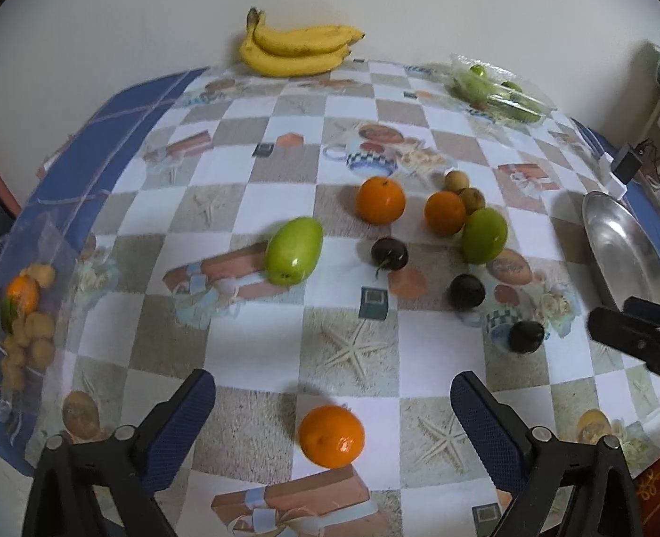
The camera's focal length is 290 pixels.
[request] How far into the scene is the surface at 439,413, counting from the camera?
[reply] roughly 16.6 cm
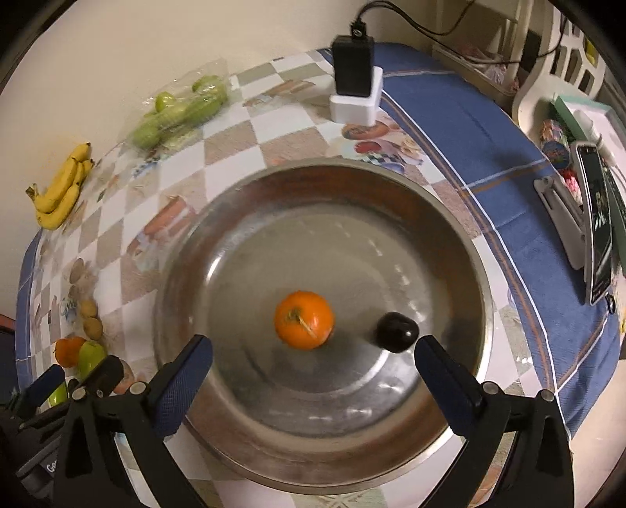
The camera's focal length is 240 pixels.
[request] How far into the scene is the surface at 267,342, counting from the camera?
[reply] roughly 16.7 cm
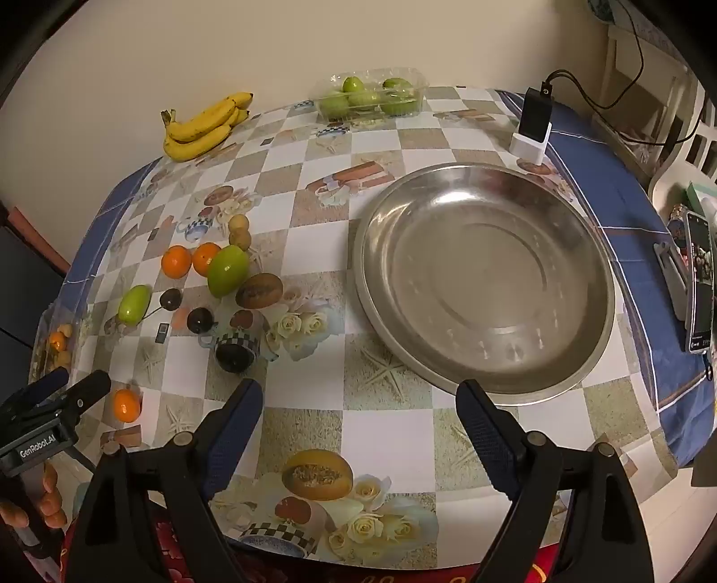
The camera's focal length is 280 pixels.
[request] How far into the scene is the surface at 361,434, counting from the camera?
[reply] roughly 18.5 cm
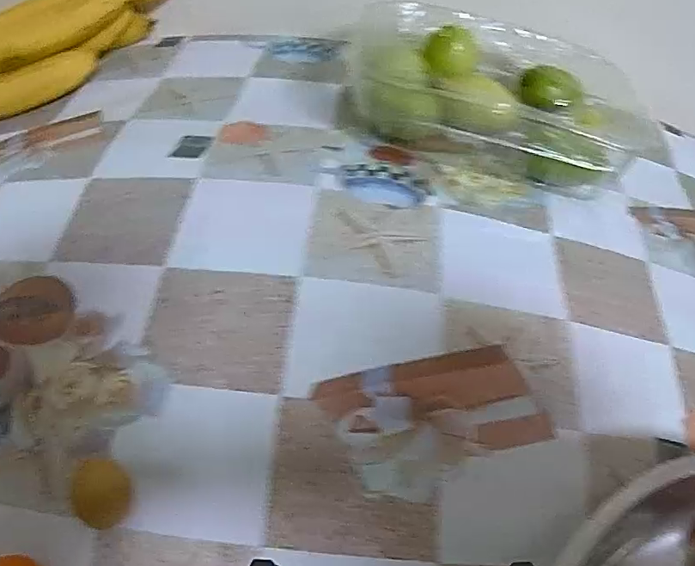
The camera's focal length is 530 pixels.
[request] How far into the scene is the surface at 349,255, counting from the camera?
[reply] roughly 26.1 cm
